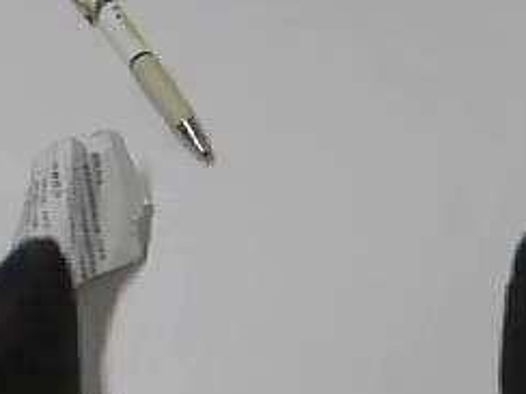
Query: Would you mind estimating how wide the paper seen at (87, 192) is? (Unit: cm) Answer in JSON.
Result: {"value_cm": 4.9}
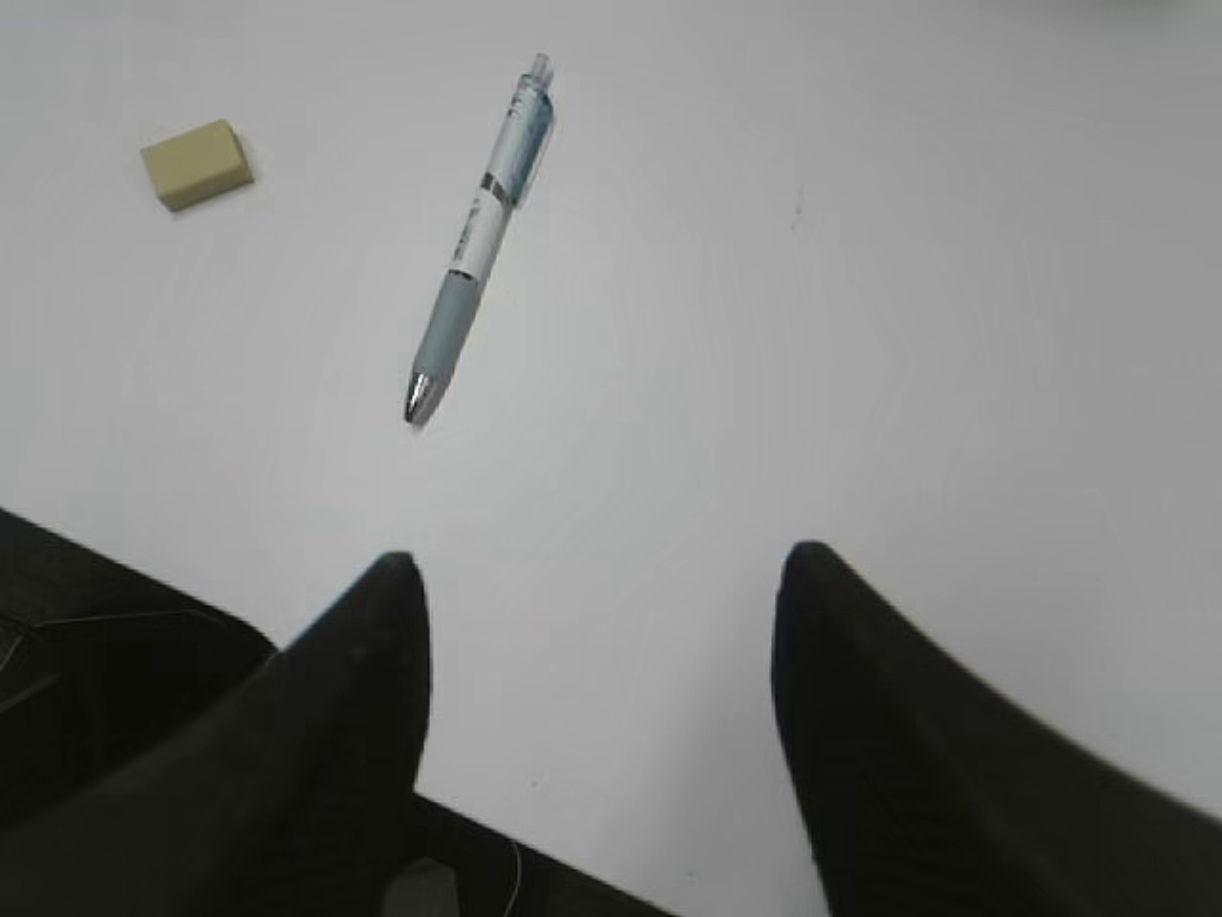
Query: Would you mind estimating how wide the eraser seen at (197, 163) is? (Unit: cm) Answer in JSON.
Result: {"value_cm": 3.2}
